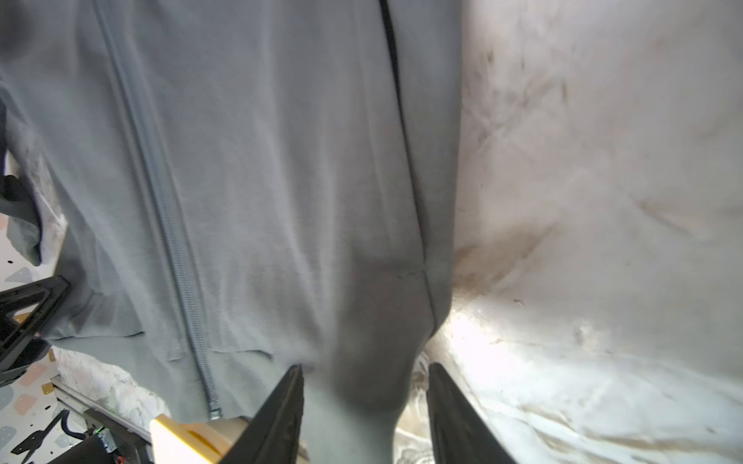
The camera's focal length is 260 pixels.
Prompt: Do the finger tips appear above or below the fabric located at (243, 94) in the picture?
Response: In the picture, the finger tips are below the fabric located at (243, 94).

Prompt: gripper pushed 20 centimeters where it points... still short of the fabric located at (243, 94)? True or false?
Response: false

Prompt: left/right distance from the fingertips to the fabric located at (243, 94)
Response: Maybe 5.9 centimeters left.

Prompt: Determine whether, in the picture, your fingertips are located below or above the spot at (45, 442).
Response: In the picture, the fingertips are above the spot at (45, 442).

